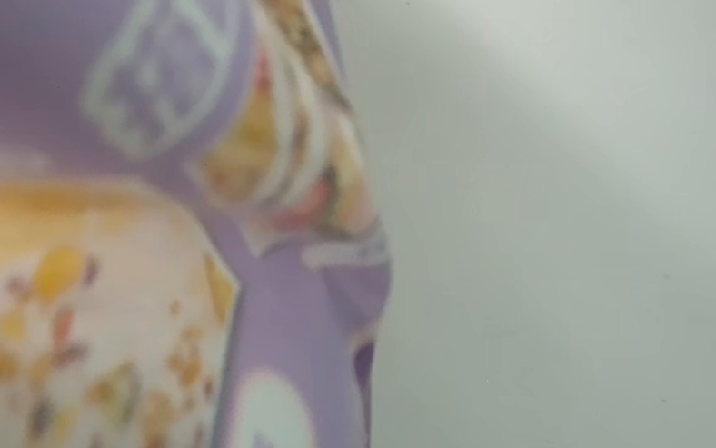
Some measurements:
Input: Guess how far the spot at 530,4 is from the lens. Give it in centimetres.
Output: 32.4 cm.
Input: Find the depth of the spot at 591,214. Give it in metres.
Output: 0.312 m.
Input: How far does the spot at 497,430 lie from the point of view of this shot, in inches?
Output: 10.7 in.
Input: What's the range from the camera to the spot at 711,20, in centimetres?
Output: 37.4 cm.
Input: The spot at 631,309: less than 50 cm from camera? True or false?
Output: True.
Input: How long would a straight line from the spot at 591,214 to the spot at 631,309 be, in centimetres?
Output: 3.8 cm.
